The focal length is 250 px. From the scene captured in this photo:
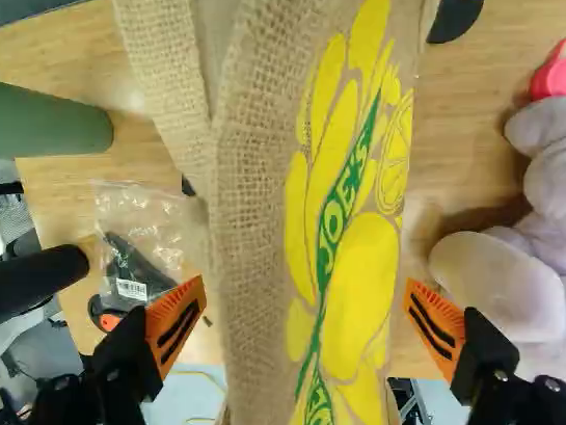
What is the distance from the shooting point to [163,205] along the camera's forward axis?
1.314 ft

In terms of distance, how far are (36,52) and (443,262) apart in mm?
635

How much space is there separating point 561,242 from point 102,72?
1.934 ft

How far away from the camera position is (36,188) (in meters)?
0.447

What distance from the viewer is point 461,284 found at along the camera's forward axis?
0.234 meters

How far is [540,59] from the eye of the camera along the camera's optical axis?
0.257m

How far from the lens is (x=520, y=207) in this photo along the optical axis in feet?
0.949

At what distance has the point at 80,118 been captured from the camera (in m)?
0.344

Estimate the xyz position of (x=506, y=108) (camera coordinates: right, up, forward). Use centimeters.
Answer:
(26.2, 12.2, 27.4)

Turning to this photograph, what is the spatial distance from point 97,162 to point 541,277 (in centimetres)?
56.2

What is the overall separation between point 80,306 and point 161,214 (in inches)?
10.84

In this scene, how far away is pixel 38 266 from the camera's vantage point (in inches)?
15.33

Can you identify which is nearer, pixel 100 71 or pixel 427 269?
pixel 427 269

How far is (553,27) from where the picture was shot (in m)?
0.248

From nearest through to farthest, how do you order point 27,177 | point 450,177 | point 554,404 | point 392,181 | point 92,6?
point 554,404 → point 392,181 → point 450,177 → point 92,6 → point 27,177

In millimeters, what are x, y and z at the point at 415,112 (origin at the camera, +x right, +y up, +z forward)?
(163, 122, 298)

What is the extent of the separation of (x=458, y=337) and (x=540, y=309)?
165 millimetres

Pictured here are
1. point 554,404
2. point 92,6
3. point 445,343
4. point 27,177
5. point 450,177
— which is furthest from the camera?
point 27,177

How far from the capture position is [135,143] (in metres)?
0.392

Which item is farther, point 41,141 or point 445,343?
point 41,141

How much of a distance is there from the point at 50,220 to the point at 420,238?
0.607 metres

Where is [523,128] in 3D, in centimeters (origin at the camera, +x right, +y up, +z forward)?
(26.1, 9.2, 25.0)

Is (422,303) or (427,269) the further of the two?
(427,269)
